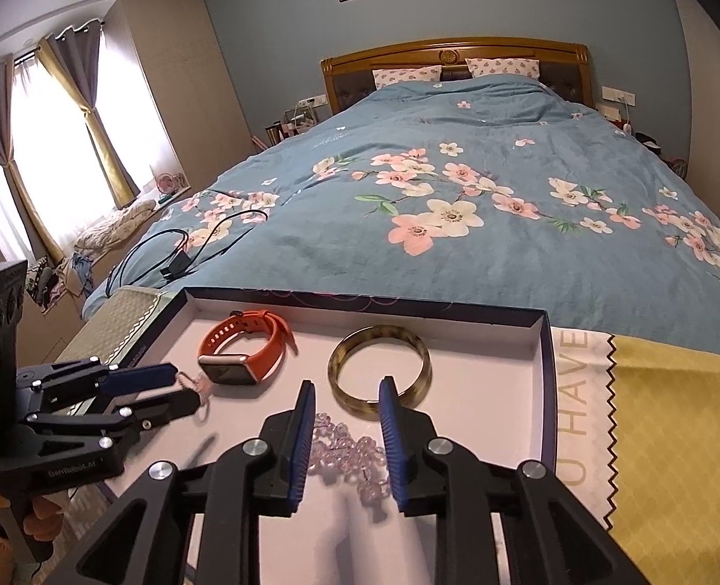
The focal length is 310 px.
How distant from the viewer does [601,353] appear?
15.0cm

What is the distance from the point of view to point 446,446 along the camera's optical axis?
0.074 meters

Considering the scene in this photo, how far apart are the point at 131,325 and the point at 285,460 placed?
0.347 m

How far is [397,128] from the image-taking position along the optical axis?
2.792ft

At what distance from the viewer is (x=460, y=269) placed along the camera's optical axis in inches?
14.19

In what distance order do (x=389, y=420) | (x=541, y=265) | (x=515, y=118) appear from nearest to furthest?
(x=389, y=420) < (x=541, y=265) < (x=515, y=118)

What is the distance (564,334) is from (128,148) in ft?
9.346

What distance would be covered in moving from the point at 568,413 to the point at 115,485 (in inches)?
12.10

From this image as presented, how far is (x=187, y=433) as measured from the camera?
0.582 feet

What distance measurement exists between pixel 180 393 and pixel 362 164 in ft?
1.934

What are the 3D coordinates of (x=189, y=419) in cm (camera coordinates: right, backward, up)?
(-12.1, -18.6, -8.9)

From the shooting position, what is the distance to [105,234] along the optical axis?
5.109 feet

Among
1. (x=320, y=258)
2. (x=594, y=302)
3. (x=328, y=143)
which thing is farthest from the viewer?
(x=328, y=143)

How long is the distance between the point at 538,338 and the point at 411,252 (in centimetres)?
24.4

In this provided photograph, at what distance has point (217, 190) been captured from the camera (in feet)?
3.297

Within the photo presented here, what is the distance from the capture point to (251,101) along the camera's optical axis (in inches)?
91.19

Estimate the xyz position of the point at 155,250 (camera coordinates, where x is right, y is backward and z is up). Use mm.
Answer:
(-551, -716, 123)

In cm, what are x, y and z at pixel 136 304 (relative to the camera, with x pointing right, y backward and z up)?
(-29.4, -33.6, -1.2)

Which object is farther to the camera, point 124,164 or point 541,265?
point 124,164

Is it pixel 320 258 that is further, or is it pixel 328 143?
pixel 328 143

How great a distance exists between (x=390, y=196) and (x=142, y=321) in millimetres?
405

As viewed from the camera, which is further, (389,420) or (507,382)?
(507,382)

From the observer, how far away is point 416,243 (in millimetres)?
398
